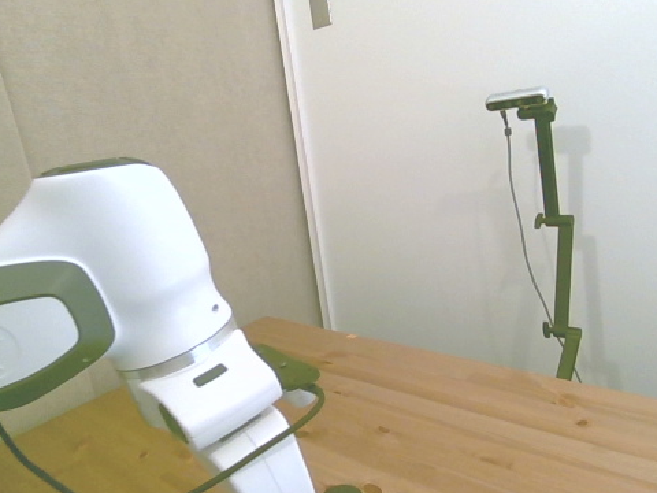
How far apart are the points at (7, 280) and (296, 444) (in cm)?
19.0
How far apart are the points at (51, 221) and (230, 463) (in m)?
0.176
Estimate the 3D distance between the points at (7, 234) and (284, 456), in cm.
20.9
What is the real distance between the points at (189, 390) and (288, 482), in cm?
8.2
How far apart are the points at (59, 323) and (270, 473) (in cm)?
14.9
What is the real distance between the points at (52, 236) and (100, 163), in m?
0.051
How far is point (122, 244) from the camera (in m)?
0.321
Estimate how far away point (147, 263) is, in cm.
32.7
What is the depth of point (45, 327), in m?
0.299
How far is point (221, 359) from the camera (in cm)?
35.1
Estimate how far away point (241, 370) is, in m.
0.340
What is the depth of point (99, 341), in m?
0.314
